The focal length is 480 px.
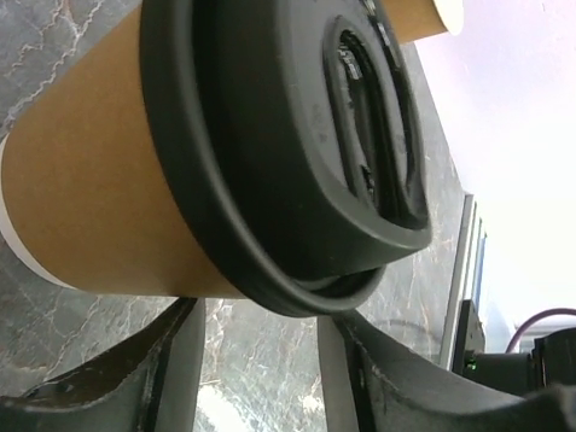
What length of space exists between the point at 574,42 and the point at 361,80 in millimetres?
583

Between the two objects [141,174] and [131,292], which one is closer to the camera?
[141,174]

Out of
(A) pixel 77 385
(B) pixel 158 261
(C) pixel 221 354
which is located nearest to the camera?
(A) pixel 77 385

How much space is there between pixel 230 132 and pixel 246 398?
164 mm

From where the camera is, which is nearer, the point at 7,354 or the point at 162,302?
the point at 7,354

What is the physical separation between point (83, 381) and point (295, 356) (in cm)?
18.4

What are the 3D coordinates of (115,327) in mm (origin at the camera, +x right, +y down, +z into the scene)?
(-60, 39, 159)

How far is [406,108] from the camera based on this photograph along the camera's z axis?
0.403 ft

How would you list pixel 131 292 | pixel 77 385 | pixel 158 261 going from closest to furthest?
pixel 77 385 → pixel 158 261 → pixel 131 292

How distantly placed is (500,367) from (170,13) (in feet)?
1.605

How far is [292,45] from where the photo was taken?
0.259 feet

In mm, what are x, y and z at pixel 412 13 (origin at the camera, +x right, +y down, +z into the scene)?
(68, -111, 268)

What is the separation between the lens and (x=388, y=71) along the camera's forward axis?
0.117m

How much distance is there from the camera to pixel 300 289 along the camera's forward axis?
8.8 cm

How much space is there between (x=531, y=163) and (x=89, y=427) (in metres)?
0.716

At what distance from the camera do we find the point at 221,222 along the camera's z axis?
0.076 m

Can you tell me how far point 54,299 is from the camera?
0.142m

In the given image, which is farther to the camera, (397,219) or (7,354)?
(7,354)

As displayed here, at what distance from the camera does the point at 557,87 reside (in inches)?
23.71

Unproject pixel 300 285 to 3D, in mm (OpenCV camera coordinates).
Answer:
(2, 13, 91)

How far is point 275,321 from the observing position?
0.239 metres

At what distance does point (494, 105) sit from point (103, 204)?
639mm

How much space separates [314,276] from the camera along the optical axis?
0.093 metres
